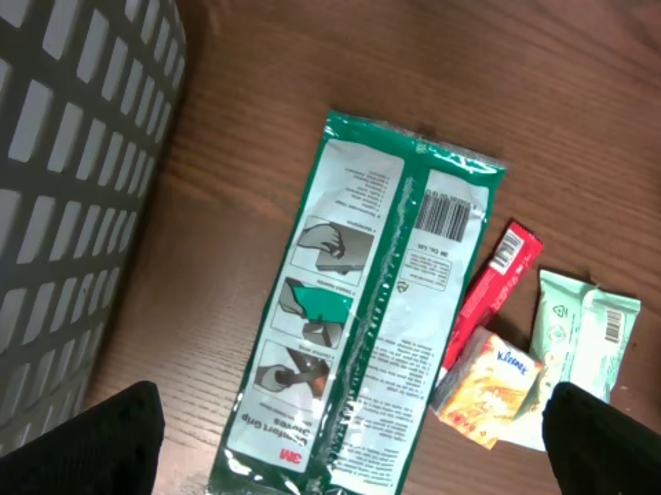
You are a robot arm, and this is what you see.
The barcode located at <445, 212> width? Probably around 3.4 cm.
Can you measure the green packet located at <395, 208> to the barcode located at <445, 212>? Looks like 3.7 cm.
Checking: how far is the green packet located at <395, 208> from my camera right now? Roughly 32.6 cm from the viewpoint.
